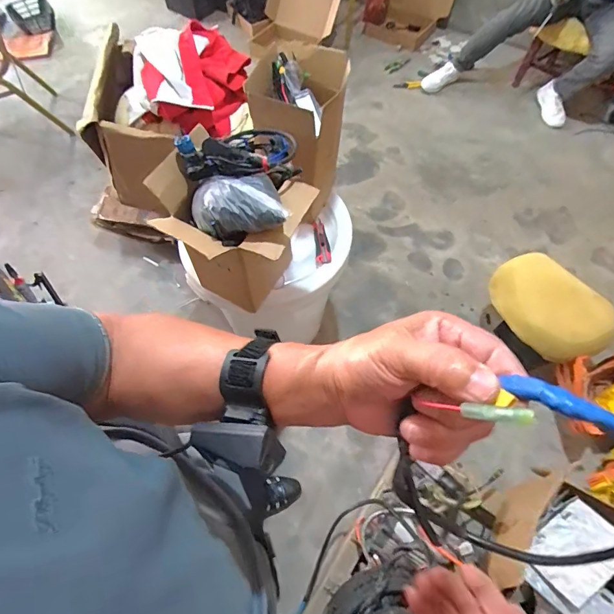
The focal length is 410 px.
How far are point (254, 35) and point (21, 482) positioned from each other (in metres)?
2.712

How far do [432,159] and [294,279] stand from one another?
1230 mm

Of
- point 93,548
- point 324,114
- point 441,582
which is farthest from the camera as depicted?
point 324,114

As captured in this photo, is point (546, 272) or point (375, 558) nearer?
point (375, 558)

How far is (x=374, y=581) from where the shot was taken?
3.003 feet

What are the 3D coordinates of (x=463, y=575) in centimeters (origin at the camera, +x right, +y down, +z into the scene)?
(13.6, 23.4, 37.2)

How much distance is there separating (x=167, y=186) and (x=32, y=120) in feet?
5.616

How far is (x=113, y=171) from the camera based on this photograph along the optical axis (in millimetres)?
1283

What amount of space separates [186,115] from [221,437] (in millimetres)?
1073

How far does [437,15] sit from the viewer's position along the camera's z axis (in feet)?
7.506

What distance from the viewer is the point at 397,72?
7.188 feet

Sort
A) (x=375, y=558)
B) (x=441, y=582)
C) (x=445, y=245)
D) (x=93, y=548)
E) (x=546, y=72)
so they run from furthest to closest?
(x=546, y=72) > (x=445, y=245) > (x=375, y=558) > (x=441, y=582) > (x=93, y=548)

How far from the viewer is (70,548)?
0.629ft

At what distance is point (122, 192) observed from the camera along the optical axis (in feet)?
4.500

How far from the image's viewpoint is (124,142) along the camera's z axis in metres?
1.162

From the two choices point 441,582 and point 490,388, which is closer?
point 490,388

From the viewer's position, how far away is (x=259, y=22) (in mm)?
2252

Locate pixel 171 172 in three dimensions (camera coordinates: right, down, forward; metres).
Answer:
(-0.257, -0.256, 0.753)

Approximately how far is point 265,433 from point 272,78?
2.917 feet

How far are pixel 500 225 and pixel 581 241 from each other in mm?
301

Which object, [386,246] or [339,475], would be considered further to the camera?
[386,246]

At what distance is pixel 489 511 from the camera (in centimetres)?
115.5

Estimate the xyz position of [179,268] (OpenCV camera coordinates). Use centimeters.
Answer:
(-51.6, -15.7, 161.8)
